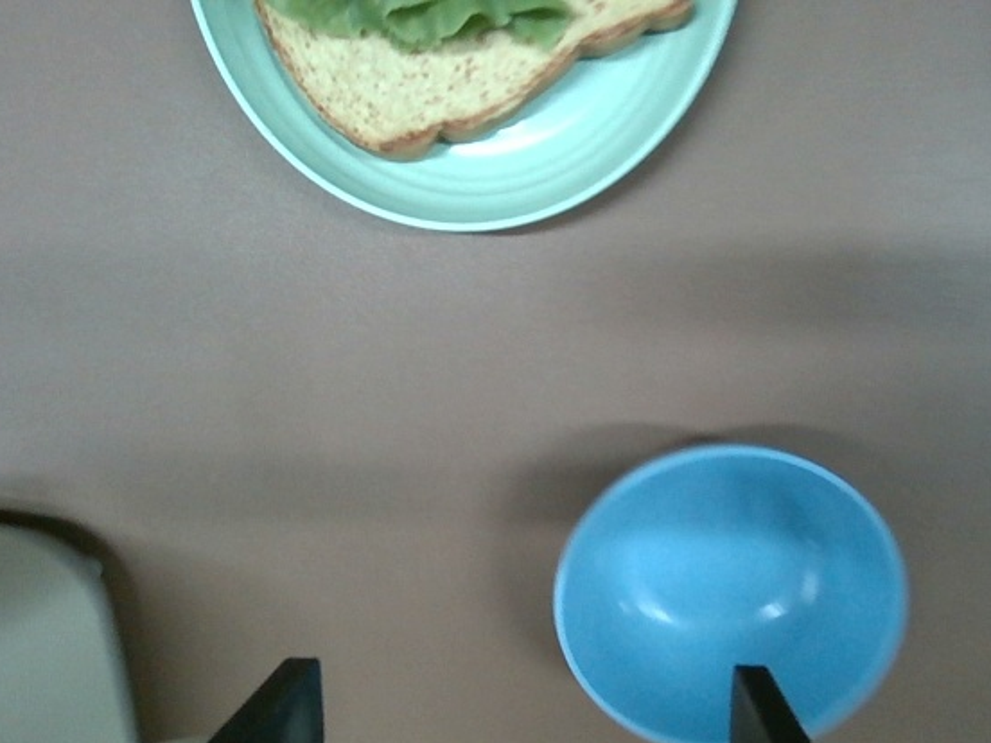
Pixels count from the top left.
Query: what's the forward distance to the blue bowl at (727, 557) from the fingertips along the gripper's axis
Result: 15.6 cm
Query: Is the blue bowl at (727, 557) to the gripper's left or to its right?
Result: right
